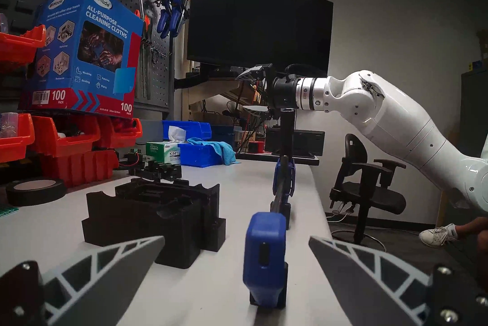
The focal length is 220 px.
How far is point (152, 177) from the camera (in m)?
0.54
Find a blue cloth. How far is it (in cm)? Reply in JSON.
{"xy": [223, 148], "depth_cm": 80.5}
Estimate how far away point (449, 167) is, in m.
0.34
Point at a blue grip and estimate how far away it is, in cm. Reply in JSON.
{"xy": [263, 273], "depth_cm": 11.0}
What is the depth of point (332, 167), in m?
2.54
